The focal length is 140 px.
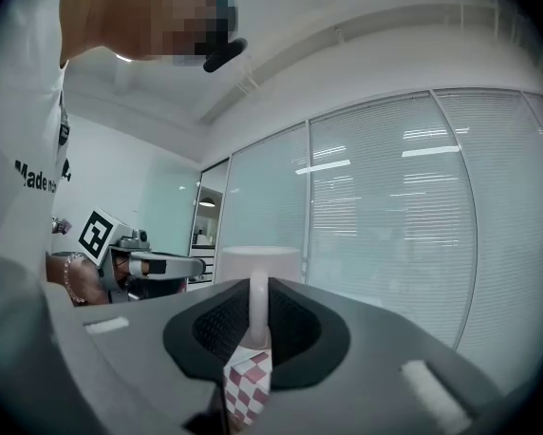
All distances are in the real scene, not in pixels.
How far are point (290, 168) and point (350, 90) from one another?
103.0 centimetres

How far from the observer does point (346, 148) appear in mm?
1036

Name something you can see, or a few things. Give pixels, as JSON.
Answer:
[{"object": "handle", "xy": [257, 303]}]

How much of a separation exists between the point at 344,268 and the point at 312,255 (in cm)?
24.6

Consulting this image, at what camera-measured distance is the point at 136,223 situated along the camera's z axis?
1817 mm

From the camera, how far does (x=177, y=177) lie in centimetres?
234.6

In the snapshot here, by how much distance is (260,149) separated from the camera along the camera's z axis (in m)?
1.655

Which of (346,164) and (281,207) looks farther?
(281,207)

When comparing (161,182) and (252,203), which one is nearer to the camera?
(252,203)

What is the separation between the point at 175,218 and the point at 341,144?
9.118ft

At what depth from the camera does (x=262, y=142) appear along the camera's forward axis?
1.659m

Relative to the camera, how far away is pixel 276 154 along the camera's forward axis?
4.865 feet

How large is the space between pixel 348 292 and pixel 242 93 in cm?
331.6

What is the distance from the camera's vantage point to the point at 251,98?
81.56 inches

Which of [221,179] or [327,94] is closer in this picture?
[327,94]

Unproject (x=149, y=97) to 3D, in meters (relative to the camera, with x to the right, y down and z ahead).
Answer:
(-2.450, -2.423, 1.768)

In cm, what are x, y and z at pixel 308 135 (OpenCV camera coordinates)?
(37.1, -79.2, 125.2)

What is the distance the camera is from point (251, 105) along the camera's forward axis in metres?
2.006
